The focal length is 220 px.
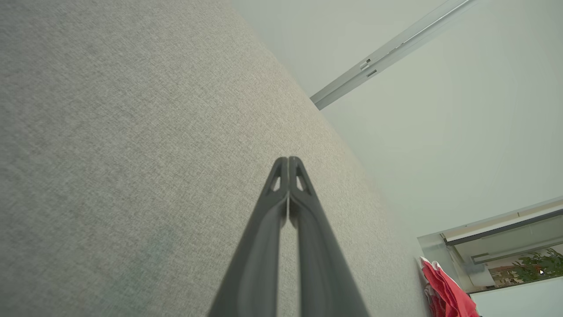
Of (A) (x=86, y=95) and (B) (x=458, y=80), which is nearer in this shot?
(A) (x=86, y=95)

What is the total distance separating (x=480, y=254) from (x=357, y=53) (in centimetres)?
451.0

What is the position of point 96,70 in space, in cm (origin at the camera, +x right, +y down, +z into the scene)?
(-13.2, -5.8, 14.7)

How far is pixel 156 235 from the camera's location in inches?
5.40

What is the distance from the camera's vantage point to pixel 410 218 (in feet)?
3.644

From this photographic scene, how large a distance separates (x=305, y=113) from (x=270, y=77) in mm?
91

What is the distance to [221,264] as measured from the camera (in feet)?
0.524

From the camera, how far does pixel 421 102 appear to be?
752 millimetres

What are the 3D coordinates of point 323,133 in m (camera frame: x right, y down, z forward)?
(0.079, -0.034, 0.406)

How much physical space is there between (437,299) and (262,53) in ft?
1.974

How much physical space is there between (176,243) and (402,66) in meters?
0.802

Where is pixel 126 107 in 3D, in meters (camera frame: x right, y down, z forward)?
(-0.113, -0.032, 0.152)

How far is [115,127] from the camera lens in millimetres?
142

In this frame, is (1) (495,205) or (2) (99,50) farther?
(1) (495,205)

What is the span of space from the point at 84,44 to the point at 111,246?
0.469 ft

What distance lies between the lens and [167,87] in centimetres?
18.4

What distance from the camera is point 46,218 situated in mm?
104

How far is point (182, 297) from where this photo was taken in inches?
5.35

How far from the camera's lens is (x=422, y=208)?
1061mm

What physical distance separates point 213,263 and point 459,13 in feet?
2.718

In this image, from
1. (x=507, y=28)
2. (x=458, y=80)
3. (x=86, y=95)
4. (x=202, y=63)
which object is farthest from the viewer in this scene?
(x=458, y=80)

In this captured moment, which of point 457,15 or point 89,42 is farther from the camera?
point 457,15

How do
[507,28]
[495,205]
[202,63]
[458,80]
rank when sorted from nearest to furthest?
[202,63] → [507,28] → [458,80] → [495,205]
